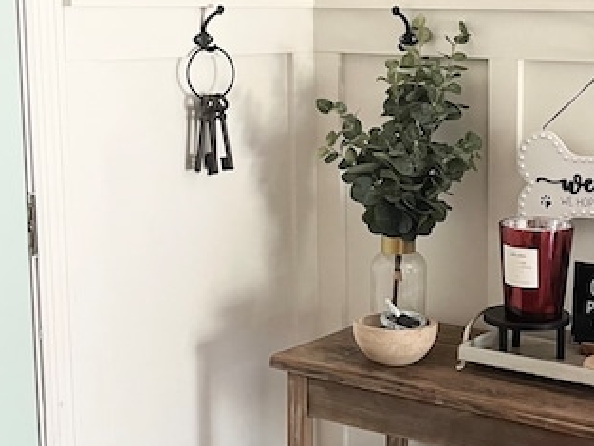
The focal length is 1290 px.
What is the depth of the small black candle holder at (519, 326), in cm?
218.9
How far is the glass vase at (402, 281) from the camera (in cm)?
234.2
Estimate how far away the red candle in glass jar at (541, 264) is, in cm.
217.6
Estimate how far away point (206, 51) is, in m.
2.361
